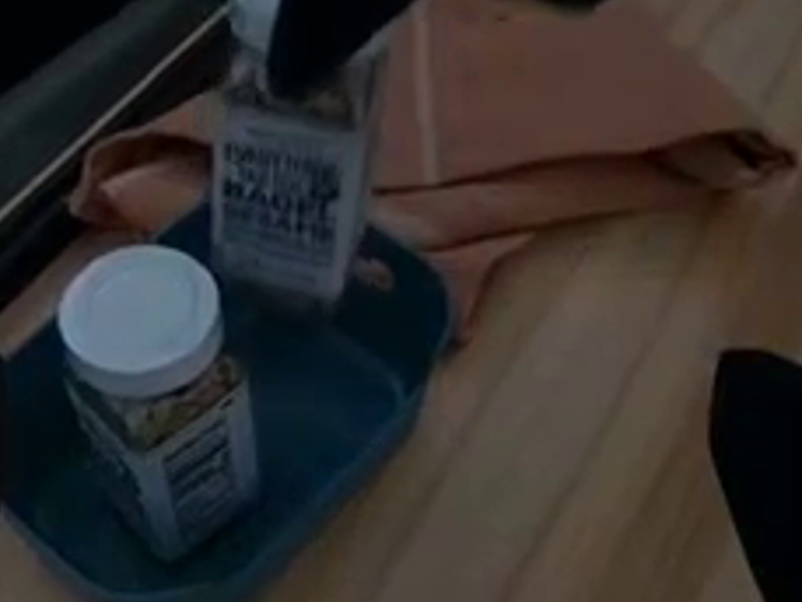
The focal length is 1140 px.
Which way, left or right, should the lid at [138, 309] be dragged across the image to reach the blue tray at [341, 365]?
right
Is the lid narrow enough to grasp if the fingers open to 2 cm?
No
